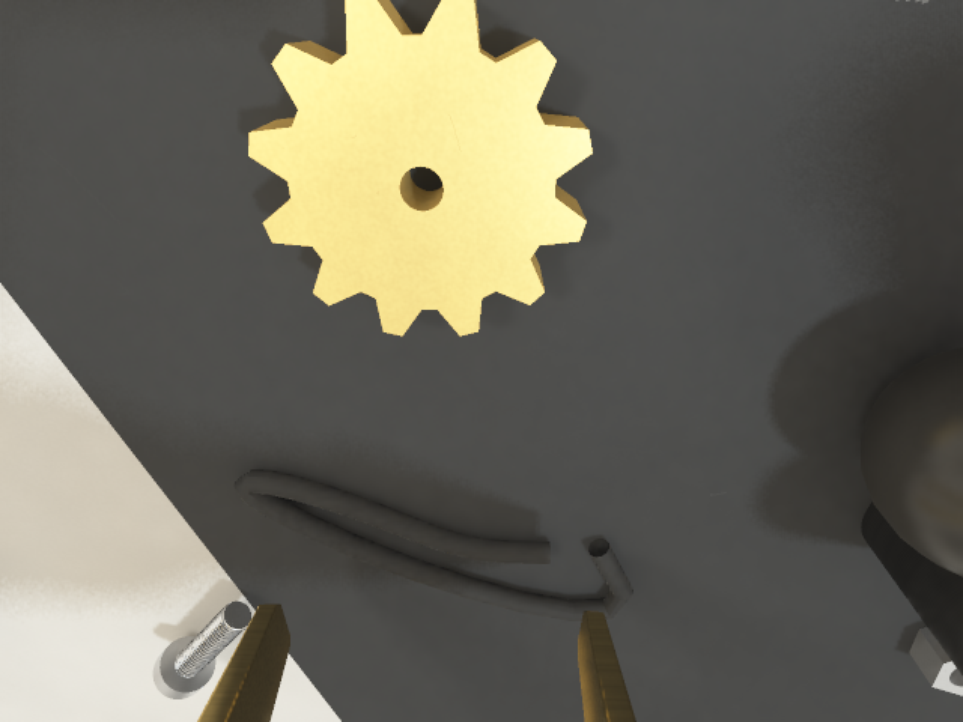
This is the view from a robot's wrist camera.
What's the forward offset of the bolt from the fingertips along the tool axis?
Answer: about 11 millimeters
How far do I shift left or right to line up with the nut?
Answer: right 133 millimeters
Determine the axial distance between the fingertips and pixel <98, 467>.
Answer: about 26 millimeters
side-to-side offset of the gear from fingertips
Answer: right 4 millimeters
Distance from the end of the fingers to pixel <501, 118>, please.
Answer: about 101 millimeters
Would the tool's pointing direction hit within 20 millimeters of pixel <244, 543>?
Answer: no
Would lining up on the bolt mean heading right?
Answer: no
